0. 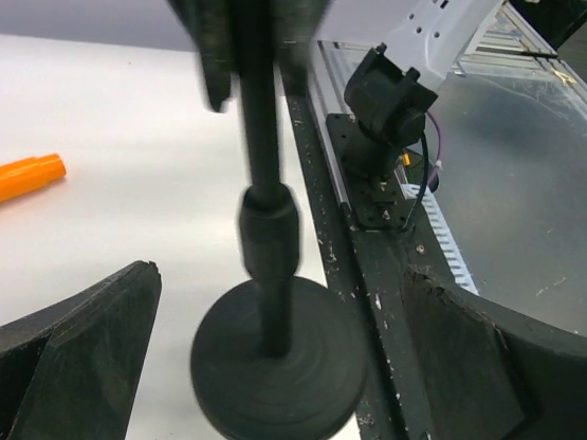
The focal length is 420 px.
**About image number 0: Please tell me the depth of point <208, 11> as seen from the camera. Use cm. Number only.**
8.7

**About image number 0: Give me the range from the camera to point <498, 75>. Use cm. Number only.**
77.4

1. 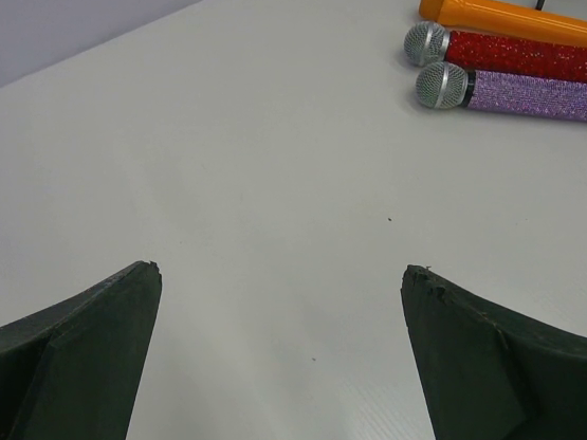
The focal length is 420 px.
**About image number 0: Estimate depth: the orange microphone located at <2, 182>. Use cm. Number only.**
38.5

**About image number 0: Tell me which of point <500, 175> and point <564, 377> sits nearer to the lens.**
point <564, 377>

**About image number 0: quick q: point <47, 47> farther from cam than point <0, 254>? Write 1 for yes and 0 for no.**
1

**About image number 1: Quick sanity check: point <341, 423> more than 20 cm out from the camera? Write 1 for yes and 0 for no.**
1

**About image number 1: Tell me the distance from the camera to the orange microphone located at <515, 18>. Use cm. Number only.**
50.9

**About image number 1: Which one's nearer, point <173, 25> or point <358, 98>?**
point <358, 98>

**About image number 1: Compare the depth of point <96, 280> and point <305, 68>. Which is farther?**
point <305, 68>

